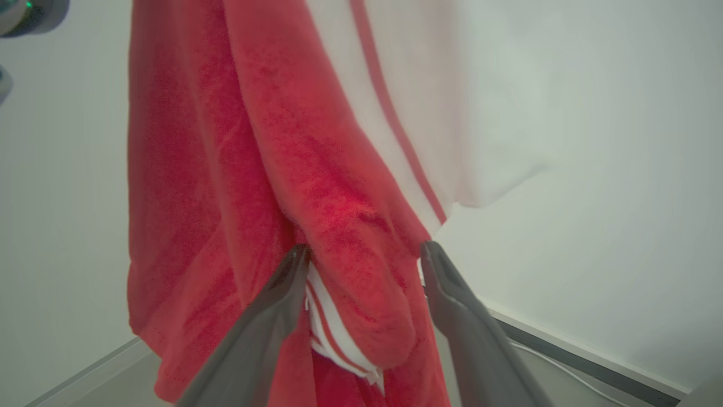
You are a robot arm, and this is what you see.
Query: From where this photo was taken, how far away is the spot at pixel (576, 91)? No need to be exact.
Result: Its depth is about 16 inches.
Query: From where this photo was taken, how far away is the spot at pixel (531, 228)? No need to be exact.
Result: Its depth is about 21 inches.
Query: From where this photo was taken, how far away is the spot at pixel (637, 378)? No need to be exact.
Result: Its depth is about 20 inches.
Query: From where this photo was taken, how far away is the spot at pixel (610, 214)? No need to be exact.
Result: Its depth is about 17 inches.
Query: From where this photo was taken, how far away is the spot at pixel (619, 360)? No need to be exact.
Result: Its depth is about 21 inches.
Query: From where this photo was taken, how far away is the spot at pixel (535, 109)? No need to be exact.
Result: Its depth is about 18 inches.
